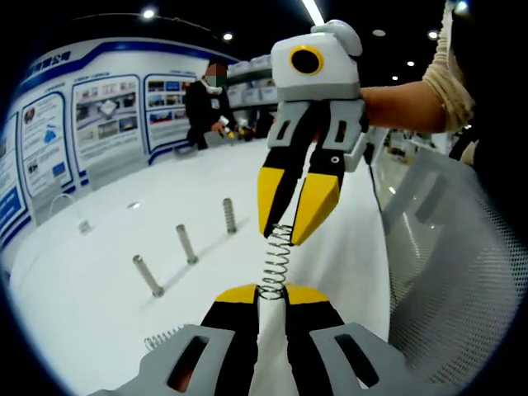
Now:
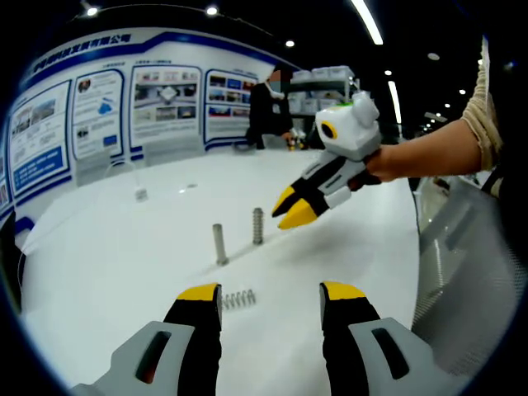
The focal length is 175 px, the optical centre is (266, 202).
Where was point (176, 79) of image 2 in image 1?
[115, 91]
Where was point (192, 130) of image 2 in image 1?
[135, 142]
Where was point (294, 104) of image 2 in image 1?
[234, 97]
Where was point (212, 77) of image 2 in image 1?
[150, 83]
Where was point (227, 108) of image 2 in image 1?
[168, 112]
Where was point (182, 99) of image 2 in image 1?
[122, 111]
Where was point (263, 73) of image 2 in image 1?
[200, 71]
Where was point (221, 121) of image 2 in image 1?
[163, 127]
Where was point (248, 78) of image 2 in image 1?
[187, 78]
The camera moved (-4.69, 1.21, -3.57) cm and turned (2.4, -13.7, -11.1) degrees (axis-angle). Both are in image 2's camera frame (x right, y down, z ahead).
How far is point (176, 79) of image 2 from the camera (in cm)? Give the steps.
Same point in image 1: (115, 91)
Lens distortion: too large to triangulate
Estimated depth ~ 156.2 cm
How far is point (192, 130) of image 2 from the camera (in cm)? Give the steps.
Same point in image 1: (135, 142)
Lens distortion: too large to triangulate
Estimated depth ~ 201.4 cm
